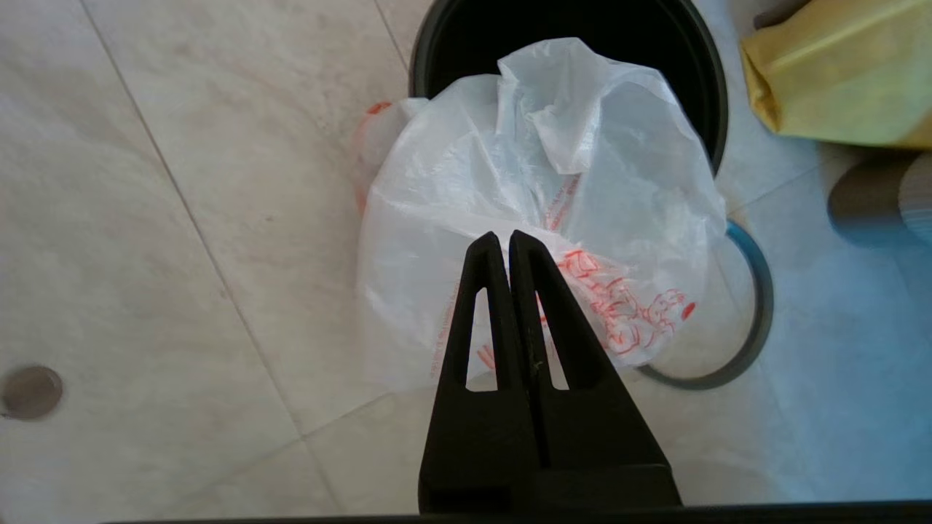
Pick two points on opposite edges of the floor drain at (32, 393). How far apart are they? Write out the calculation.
Real span ≈ 6.0 cm
Edge pixels: (32, 363), (32, 421)
Span in the image = 421 - 363 = 58 px
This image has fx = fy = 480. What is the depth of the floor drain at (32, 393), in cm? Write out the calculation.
Depth = focal length * real span / span in the image = 480 * 6.0 / 58 = 49.7 cm
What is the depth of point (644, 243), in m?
0.319
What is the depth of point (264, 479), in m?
0.553
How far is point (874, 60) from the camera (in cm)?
57.1
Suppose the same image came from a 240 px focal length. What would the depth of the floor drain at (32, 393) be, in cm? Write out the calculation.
Depth = focal length * real span / span in the image = 240 * 6.0 / 58 = 24.8 cm
